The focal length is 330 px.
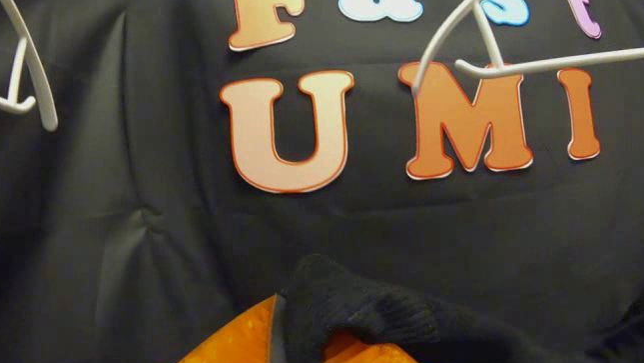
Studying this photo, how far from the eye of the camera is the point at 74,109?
57.6 centimetres

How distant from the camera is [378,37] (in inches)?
28.07

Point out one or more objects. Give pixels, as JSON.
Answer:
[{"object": "bare white hanger", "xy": [576, 17]}, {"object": "black knitted garment", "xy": [416, 328]}]

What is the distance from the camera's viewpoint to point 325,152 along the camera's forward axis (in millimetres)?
744

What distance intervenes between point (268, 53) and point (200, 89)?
8.34 inches

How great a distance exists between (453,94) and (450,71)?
0.07 metres

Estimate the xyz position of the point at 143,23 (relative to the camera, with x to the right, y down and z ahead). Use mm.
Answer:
(-528, -522, 730)

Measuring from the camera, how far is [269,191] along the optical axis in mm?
764

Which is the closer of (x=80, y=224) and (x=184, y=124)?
(x=80, y=224)

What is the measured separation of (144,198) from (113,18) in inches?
24.30

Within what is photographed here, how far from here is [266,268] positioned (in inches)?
30.85

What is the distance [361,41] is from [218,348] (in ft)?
2.58

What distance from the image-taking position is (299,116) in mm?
747

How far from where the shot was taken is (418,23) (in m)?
0.70

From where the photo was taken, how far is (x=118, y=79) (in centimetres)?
71.4

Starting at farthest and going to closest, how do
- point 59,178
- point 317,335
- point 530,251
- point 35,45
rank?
point 530,251 → point 59,178 → point 35,45 → point 317,335

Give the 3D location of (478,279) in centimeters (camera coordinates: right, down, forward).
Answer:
(39.9, 29.0, 71.1)

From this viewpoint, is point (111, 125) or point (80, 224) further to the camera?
point (111, 125)
